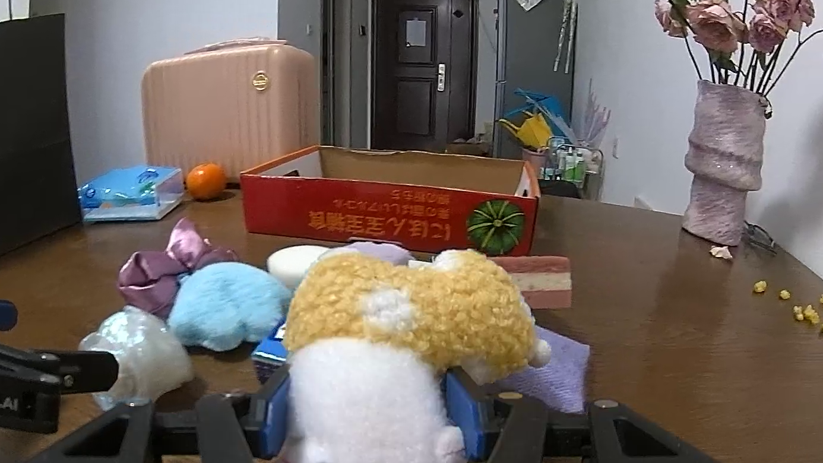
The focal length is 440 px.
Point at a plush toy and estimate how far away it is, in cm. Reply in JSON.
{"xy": [455, 309], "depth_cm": 14.3}
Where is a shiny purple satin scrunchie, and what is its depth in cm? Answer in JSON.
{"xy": [148, 280], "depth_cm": 30.1}
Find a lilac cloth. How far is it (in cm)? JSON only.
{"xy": [557, 384], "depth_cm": 20.7}
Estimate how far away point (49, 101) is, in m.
0.470
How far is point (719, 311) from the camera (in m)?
0.336
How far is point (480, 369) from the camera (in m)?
0.146
